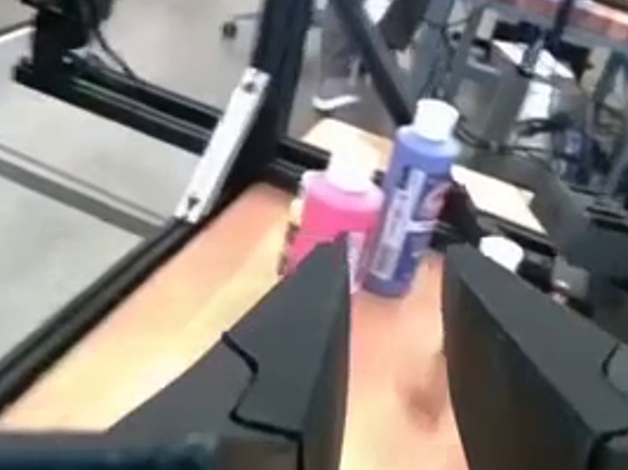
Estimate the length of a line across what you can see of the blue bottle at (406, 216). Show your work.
True size ≈ 16.3 cm
Edges: (385, 293), (439, 101)
Size in pixels = √((439 - 385)² + (293 - 101)²) = 199 px
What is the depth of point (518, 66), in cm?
336.6
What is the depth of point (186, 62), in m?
3.122
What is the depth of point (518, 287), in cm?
9.0
